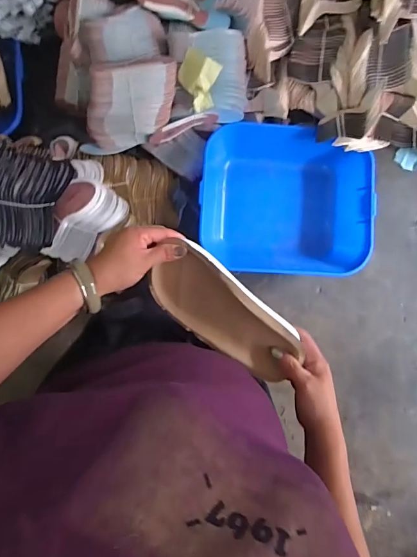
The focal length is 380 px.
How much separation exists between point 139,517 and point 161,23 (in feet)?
4.324

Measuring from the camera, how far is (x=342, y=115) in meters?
1.187

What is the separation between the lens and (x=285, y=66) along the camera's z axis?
4.032 ft

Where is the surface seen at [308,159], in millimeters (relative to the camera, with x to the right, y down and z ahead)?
(376, -453, 1370)

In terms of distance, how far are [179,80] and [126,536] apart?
3.903 feet

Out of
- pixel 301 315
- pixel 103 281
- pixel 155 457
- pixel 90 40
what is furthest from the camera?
pixel 301 315

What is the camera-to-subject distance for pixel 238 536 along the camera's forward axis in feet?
0.750

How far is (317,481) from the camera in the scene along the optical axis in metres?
0.287

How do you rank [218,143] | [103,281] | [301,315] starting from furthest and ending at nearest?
[301,315], [218,143], [103,281]

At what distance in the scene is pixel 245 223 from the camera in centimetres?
149.1

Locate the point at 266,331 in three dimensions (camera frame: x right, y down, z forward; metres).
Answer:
(0.079, 0.069, 0.523)

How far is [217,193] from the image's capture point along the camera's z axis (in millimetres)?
1391

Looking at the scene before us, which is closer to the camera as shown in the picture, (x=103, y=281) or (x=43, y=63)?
(x=103, y=281)

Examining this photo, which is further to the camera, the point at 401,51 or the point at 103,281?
the point at 401,51

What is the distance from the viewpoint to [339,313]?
1472mm

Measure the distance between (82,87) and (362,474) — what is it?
5.575 feet

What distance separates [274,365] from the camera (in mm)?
530

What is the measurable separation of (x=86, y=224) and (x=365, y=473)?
1368 mm

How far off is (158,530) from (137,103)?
1.084 meters

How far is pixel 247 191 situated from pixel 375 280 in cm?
61.0

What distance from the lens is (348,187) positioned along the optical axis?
1363 millimetres

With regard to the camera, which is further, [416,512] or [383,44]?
[416,512]

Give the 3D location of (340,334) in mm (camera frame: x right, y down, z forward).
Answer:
(506, 204, 1476)
